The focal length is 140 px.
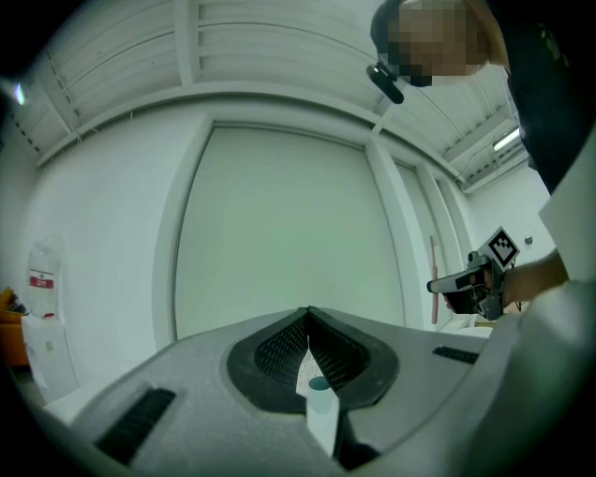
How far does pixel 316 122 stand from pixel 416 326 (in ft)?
6.48

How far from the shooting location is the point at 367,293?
34.33 inches

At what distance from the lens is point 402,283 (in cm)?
97.2

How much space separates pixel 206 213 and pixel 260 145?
0.70m

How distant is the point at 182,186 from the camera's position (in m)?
0.68

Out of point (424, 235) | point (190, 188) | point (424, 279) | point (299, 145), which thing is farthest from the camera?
point (424, 235)

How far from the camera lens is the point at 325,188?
1.04 meters

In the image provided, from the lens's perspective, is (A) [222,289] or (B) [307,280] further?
(B) [307,280]

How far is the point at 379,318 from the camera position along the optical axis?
0.84 metres

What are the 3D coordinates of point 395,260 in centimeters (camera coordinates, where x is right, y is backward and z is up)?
(81.5, -103.1, -18.9)

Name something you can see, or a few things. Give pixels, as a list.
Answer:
- teal cup (320, 384)

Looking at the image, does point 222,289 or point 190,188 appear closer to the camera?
point 222,289

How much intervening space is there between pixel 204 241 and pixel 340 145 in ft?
4.94

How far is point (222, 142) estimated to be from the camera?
93.0 cm

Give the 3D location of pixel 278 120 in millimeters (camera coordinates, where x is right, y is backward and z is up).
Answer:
(-180, -1069, 1085)

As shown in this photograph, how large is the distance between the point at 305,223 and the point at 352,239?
0.37 m

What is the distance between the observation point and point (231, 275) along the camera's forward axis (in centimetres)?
69.3

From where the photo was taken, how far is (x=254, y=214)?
828 mm
